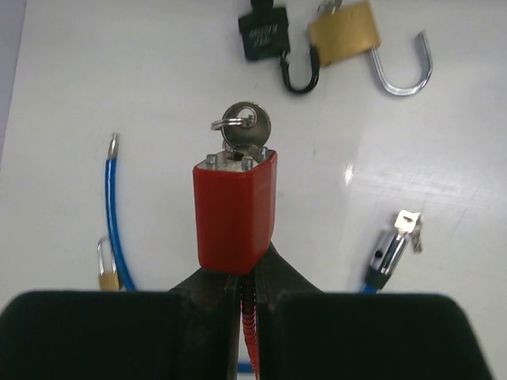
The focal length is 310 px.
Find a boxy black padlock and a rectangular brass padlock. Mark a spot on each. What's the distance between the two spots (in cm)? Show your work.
Boxy black padlock: at (264, 27), depth ≈ 33.9 cm
Rectangular brass padlock: at (344, 33), depth ≈ 32.6 cm
Offset in the image plane ≈ 8.5 cm
Depth offset = 33.9 - 32.6 = 1.3 cm
Total distance = √(offset in the image plane² + depth offset²) = √(8.5² + 1.3²) = 8.6 cm
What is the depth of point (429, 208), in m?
0.32
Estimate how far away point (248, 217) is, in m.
0.08
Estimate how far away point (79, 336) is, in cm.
3.1
